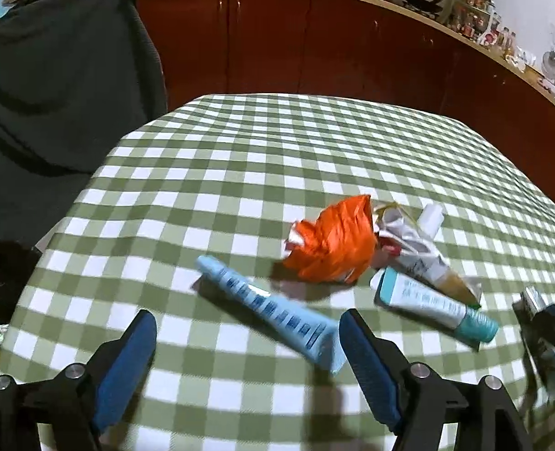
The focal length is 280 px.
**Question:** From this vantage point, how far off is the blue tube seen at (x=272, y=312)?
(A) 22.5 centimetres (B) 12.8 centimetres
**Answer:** (B) 12.8 centimetres

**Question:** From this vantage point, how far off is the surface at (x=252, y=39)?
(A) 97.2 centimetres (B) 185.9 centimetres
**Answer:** (A) 97.2 centimetres

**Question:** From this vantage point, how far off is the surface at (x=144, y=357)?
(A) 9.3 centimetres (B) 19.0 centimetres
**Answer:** (A) 9.3 centimetres

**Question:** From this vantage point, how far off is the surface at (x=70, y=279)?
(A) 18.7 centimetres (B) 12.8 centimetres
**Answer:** (B) 12.8 centimetres

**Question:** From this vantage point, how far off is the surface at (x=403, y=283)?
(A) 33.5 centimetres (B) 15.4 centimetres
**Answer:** (B) 15.4 centimetres

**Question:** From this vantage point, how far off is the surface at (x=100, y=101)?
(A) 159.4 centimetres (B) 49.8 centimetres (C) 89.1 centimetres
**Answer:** (C) 89.1 centimetres

